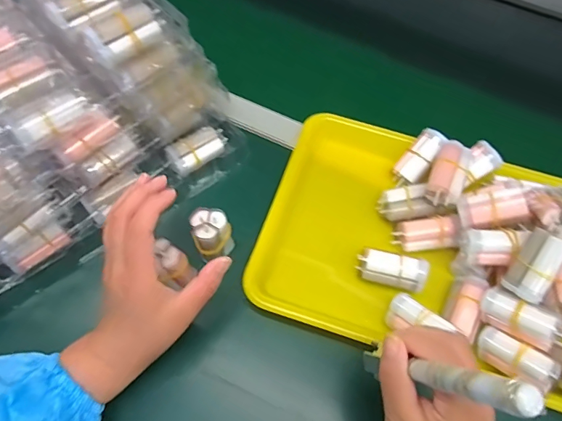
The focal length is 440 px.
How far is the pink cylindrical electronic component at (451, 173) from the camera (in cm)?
45.7
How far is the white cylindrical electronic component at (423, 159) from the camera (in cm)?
49.6
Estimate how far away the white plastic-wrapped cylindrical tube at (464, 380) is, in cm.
28.5
